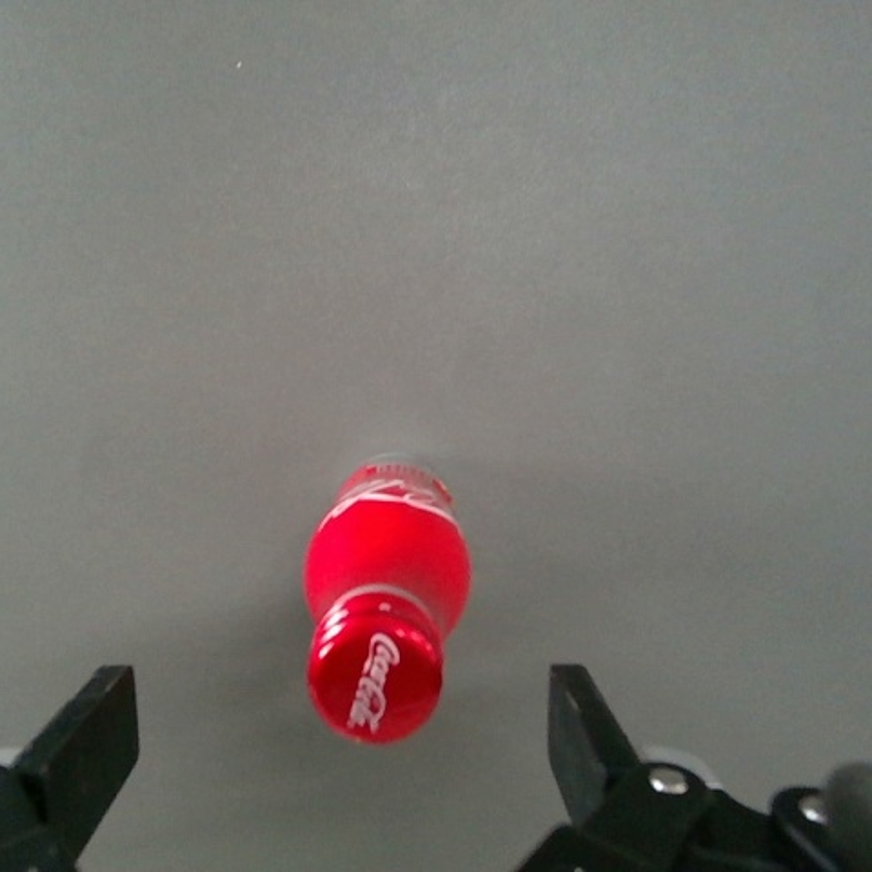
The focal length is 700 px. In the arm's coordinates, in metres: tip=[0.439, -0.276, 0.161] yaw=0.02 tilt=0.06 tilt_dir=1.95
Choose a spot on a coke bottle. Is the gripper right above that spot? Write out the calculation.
Coke bottle: at (386, 584)
Spot straight below the gripper: (334, 677)
Offset right in the picture ≈ 0.012 m
Offset up in the picture ≈ 0.024 m
Picture right, in the arm's axes = (cos(yaw), sin(yaw)) = (cos(0.02), sin(0.02)) = (1.000, 0.020)
Picture up, in the arm's axes = (-sin(yaw), cos(yaw)) = (-0.020, 1.000)
Move = offset right · picture right + offset up · picture up = 0.012 · (1.000, 0.020) + 0.024 · (-0.020, 1.000) = (0.012, 0.024) m
Target = tip + move = (0.439, -0.276) + (0.012, 0.024) = (0.451, -0.252) m
Length of the move = √(0.012² + 0.024²) = 0.027 m
Lined up (within 0.02 m)? 0.027 ≥ 0.02, so no
